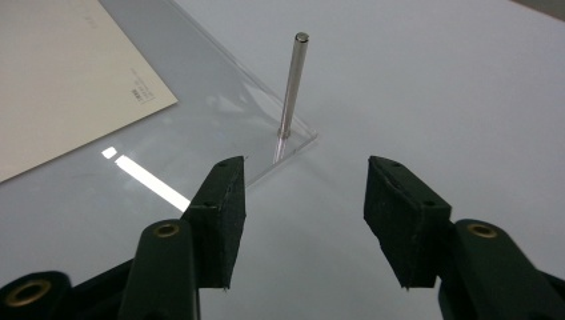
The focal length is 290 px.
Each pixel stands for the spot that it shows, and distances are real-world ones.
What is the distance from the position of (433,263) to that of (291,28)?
21.7 cm

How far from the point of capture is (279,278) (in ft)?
0.45

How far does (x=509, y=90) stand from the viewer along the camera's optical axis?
234mm

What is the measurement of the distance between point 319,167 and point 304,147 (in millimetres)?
16

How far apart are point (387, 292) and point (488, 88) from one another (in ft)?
0.63

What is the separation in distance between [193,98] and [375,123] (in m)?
0.12

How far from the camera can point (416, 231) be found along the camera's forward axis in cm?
7.1

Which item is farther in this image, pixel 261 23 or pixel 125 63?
pixel 261 23

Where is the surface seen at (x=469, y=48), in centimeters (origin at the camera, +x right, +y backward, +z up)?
(17.0, -25.9, 10.1)

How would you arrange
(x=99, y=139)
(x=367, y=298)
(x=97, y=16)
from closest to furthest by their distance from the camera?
(x=367, y=298)
(x=99, y=139)
(x=97, y=16)

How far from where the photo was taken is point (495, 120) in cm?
21.2

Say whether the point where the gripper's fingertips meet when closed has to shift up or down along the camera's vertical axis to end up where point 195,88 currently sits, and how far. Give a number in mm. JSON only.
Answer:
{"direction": "up", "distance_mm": 56}

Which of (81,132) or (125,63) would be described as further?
(125,63)

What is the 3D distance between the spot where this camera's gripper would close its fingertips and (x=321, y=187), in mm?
53

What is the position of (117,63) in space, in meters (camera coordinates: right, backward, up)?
(-0.110, -0.193, 0.066)

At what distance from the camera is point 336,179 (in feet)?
0.55

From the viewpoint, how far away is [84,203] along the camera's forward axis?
14.3cm

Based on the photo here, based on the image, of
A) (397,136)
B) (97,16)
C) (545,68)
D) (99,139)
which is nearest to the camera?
(99,139)

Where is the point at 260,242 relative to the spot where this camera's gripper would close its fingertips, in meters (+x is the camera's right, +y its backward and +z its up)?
(-0.019, -0.031, -0.032)

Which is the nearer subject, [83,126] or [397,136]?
[83,126]

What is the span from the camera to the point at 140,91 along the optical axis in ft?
0.60

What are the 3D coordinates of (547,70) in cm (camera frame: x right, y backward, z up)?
(23.6, -25.6, 8.1)

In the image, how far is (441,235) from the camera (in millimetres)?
69

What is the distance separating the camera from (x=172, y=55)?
0.671ft

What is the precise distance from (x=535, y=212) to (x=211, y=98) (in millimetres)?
212

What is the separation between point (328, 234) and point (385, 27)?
20.5cm

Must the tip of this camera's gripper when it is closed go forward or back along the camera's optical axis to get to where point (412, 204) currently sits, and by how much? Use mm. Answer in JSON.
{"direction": "back", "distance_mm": 40}
